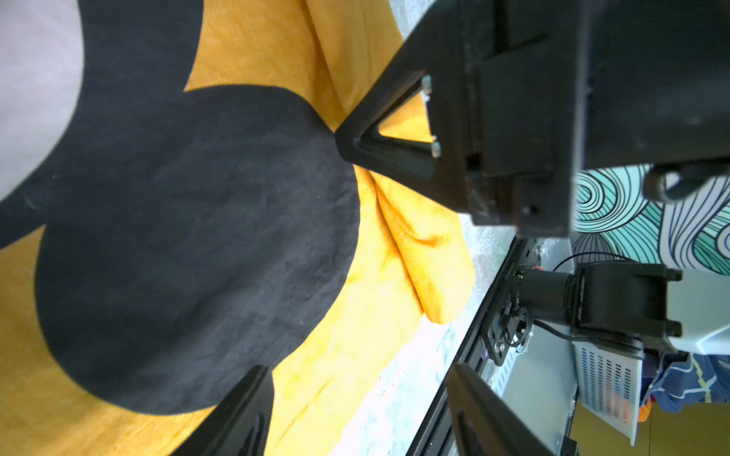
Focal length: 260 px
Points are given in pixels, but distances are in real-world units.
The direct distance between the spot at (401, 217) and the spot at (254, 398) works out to 13.7 cm.
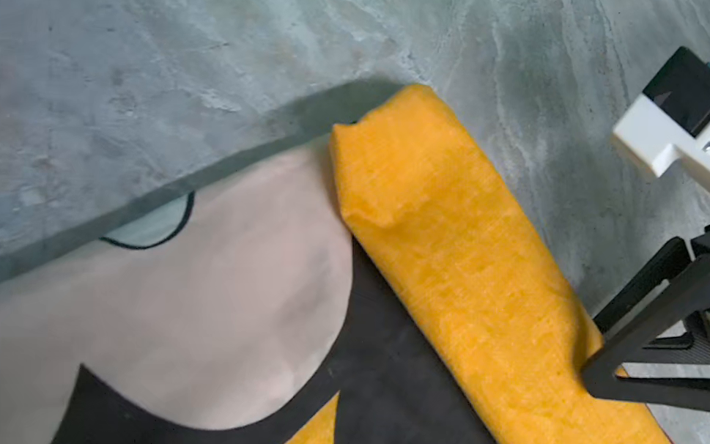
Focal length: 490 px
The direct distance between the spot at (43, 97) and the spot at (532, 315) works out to 20.8 cm.
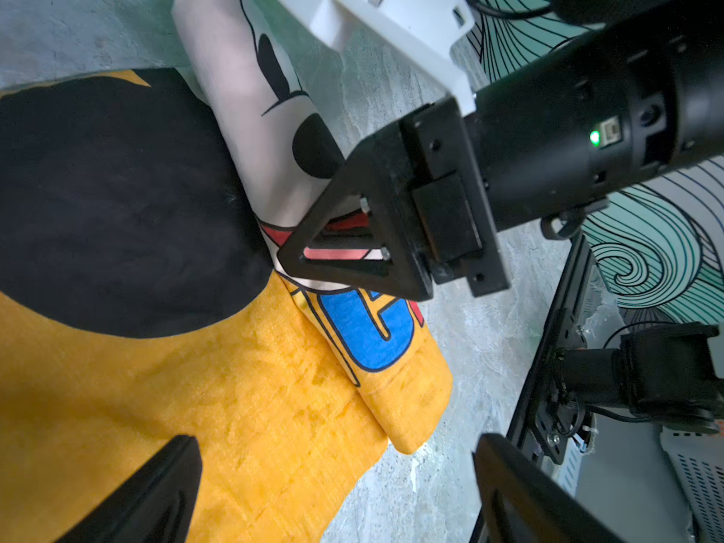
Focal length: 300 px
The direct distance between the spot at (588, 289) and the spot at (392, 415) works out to 48.9 cm.
